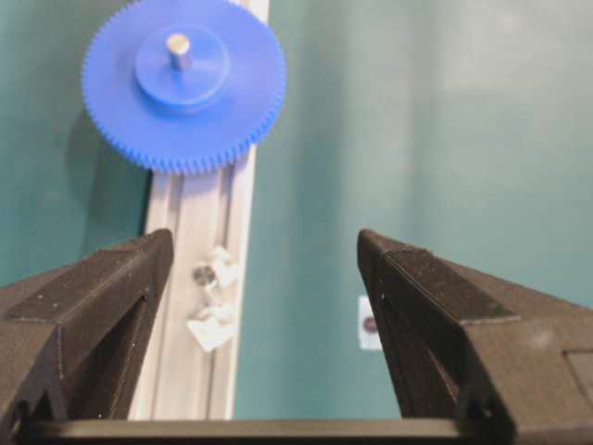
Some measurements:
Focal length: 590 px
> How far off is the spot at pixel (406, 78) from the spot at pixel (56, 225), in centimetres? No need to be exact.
The distance from the spot at pixel (56, 225) to the spot at pixel (406, 78) is 25 cm.
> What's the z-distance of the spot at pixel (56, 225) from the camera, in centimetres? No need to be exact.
The spot at pixel (56, 225) appears at a camera distance of 37 cm.
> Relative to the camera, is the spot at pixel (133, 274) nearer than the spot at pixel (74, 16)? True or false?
True
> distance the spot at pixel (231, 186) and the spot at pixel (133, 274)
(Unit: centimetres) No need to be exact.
The Euclidean distance from the spot at pixel (231, 186) to the spot at pixel (133, 274) measures 23 cm.
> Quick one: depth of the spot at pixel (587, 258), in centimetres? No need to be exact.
The estimated depth of the spot at pixel (587, 258) from the camera is 37 cm.
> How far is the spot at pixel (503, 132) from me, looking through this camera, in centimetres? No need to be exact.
The spot at pixel (503, 132) lies at roughly 40 cm from the camera.
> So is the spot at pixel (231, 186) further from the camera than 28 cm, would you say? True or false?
True
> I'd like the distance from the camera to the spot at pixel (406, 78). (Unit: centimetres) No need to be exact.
The spot at pixel (406, 78) appears at a camera distance of 41 cm.
